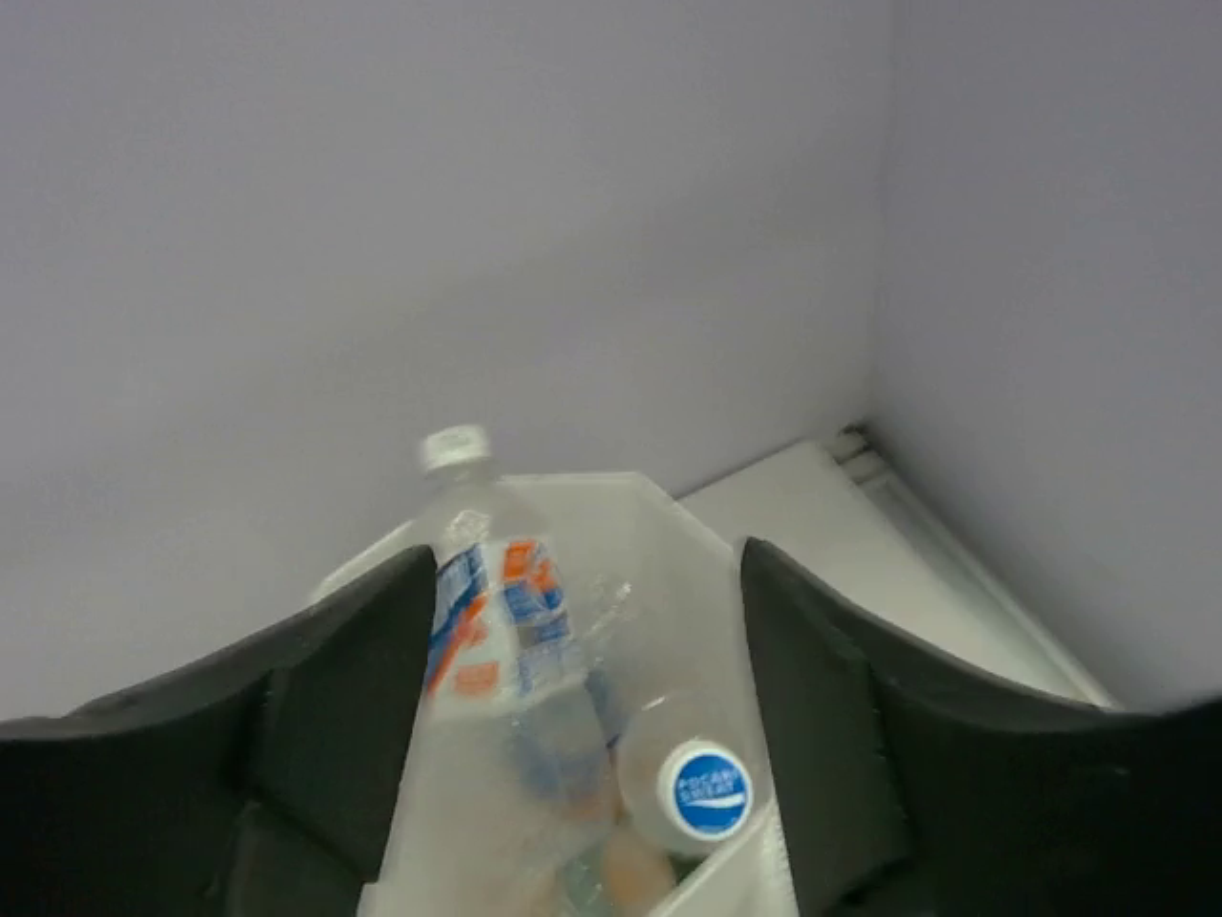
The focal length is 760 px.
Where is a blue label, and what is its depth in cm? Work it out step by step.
Pixel: (711, 784)
Opposite edges: (683, 766), (738, 821)
Apparent size = sqrt((738 - 683)^2 + (821 - 766)^2) = 78 px
Real size ≈ 2.5 cm
Depth = focal length * real size / apparent size = 760 * 2.5 / 78 = 24.4 cm
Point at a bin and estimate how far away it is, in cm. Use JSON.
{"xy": [617, 526], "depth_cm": 37.4}
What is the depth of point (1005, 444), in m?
0.54
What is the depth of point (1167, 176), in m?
0.34
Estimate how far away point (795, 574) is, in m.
0.12
